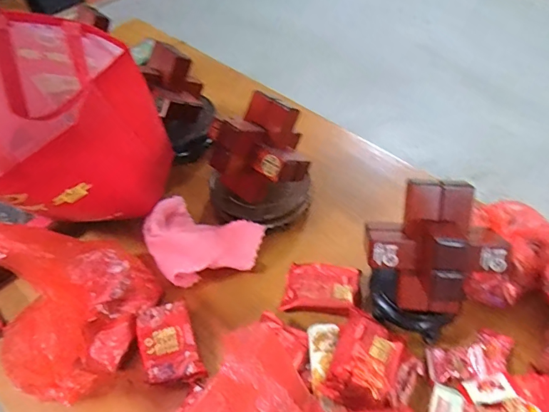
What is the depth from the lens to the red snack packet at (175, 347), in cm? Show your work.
Edge pixels: (162, 304), (186, 382)
Physical size across the line of sight ~ 12.0 cm
Apparent size = sqrt((186 - 162)**2 + (382 - 304)**2) = 82 px
Focal length ~ 450 px
Distance = focal length * physical size / apparent size = 450 * 12.0 / 82 = 65.9 cm
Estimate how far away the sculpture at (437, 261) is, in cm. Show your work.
Edge pixels: (433, 180), (433, 341)
Physical size across the line of sight ~ 22.3 cm
Apparent size = 341 - 180 = 161 px
Distance = focal length * physical size / apparent size = 450 * 22.3 / 161 = 62.3 cm
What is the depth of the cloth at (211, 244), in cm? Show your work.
Edge pixels: (142, 225), (254, 265)
Physical size across the line of sight ~ 20.5 cm
Apparent size = sqrt((254 - 142)**2 + (265 - 225)**2) = 119 px
Distance = focal length * physical size / apparent size = 450 * 20.5 / 119 = 77.5 cm
